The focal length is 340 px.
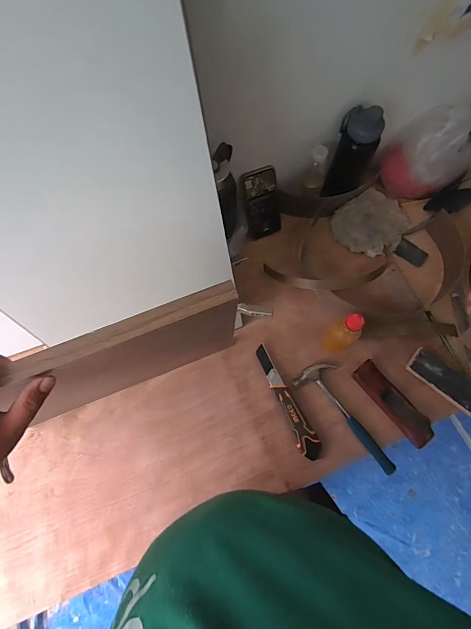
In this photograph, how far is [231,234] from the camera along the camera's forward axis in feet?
2.392

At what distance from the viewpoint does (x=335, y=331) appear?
0.667 metres

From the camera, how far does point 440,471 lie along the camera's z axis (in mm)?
1203

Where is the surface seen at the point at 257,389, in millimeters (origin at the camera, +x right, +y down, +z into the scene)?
(47, 163, 727)

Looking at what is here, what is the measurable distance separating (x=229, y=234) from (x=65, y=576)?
0.743 m

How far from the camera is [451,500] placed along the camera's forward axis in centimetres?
117.3

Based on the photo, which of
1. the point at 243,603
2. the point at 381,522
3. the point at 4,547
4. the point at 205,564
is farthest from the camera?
the point at 381,522

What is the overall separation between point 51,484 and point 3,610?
21.9cm

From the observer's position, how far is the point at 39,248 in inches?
17.96

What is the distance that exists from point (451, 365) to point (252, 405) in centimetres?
44.7

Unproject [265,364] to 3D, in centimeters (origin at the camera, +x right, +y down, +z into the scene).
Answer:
(6.7, 11.0, 73.9)

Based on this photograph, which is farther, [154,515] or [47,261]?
[154,515]

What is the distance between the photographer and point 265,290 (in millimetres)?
797

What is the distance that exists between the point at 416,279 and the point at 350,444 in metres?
0.425

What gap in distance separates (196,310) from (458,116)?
2.407ft

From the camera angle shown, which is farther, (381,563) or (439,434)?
(439,434)

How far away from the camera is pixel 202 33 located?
30.80 inches

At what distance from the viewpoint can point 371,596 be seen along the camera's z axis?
0.215 meters

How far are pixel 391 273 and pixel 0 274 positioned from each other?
30.33 inches

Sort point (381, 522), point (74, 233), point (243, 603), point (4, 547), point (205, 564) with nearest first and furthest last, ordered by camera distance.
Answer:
point (243, 603), point (205, 564), point (74, 233), point (4, 547), point (381, 522)

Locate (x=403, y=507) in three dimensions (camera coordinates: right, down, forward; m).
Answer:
(0.593, 0.681, 1.186)

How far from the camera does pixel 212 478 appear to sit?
68.4 centimetres

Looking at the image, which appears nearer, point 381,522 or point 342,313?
point 342,313
